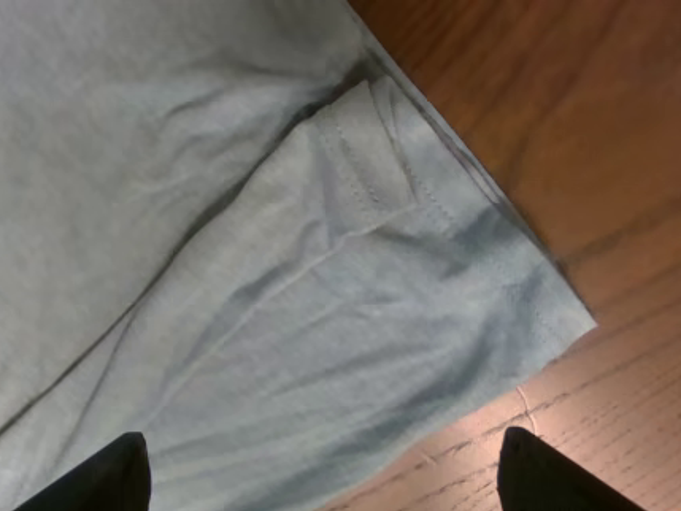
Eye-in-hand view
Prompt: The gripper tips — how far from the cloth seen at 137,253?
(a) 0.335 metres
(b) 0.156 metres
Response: b

